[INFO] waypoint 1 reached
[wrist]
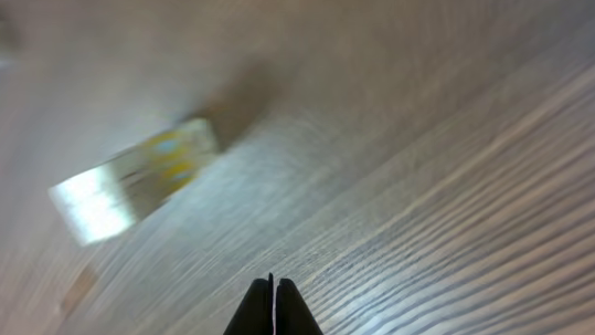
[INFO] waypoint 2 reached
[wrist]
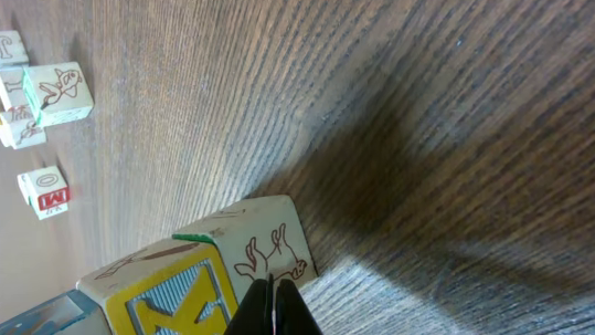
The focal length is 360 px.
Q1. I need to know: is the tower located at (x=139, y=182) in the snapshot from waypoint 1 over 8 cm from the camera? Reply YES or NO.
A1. YES

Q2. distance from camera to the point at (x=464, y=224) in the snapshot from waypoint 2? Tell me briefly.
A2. Roughly 8 cm.

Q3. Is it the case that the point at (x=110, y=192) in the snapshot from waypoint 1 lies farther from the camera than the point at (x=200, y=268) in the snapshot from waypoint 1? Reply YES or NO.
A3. NO

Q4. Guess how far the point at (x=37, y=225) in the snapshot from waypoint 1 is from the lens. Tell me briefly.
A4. 31 cm from the camera.

